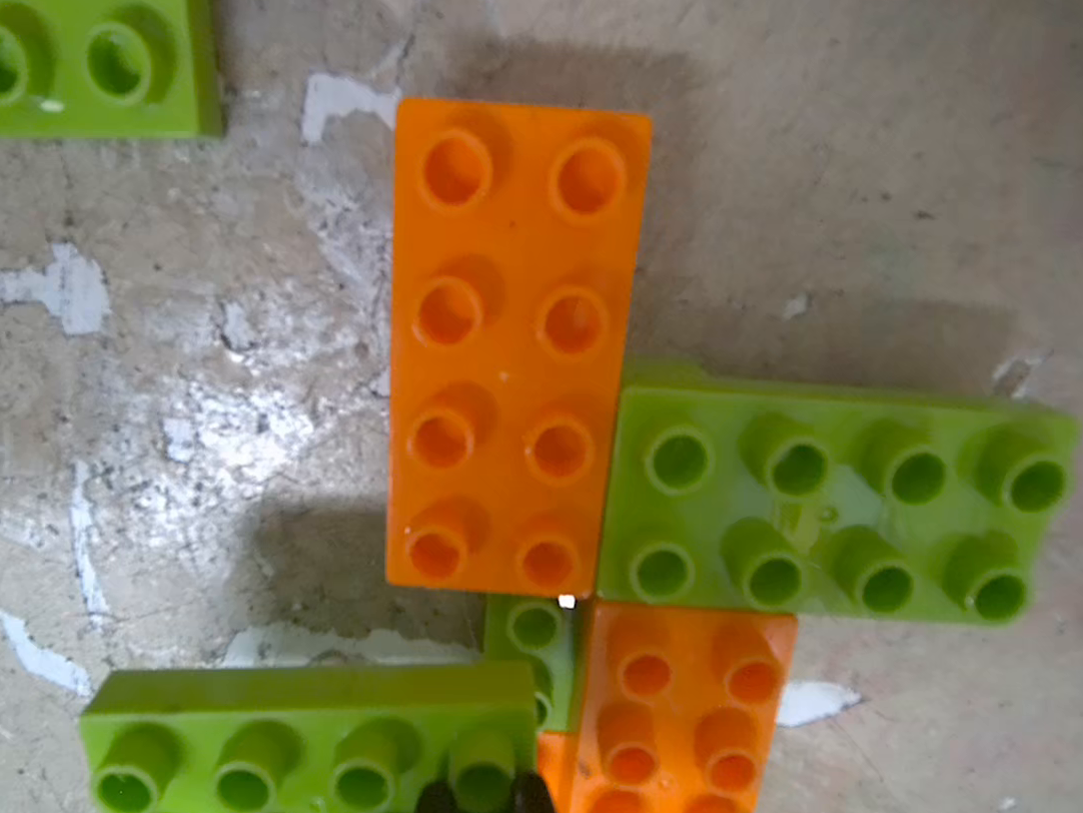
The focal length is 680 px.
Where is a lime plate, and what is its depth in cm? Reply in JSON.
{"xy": [306, 783], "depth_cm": 9.7}
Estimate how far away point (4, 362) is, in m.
0.114
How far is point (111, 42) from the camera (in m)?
0.088
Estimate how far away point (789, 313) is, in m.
0.108
